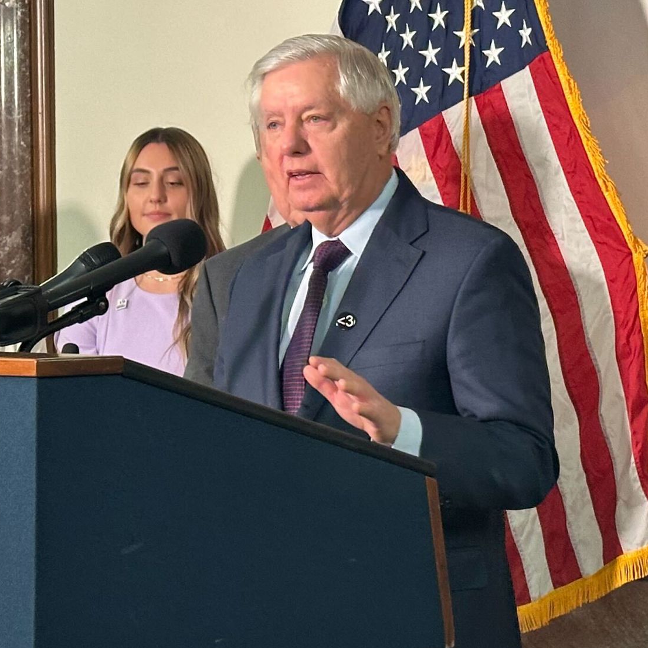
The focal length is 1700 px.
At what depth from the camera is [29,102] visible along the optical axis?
428 cm

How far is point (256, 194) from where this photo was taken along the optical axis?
393 centimetres

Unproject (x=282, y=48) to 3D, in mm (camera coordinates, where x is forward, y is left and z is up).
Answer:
(2167, 53, 350)

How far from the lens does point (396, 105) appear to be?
2244 mm

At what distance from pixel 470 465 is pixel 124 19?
252cm

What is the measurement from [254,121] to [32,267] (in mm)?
2143

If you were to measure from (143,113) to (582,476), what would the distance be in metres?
1.49

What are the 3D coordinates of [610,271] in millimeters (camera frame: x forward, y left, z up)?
(3248, -546, 100)

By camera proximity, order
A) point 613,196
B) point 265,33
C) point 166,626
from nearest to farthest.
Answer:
point 166,626 → point 613,196 → point 265,33

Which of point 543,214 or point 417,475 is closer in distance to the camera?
point 417,475

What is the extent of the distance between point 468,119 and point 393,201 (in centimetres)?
117

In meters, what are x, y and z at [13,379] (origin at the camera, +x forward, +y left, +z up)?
(1.29, 0.24, -0.04)

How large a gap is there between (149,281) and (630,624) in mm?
1189

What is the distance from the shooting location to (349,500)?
152cm

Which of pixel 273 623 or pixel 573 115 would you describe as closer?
pixel 273 623

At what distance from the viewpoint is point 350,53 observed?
2.17 meters

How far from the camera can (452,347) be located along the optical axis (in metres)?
2.06

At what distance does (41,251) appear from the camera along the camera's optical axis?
427 cm

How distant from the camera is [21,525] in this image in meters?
1.27

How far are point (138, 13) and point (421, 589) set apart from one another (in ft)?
9.15

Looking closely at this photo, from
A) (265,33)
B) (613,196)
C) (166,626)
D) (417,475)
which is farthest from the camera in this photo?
(265,33)

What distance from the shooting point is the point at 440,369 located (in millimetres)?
2087

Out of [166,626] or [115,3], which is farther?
[115,3]
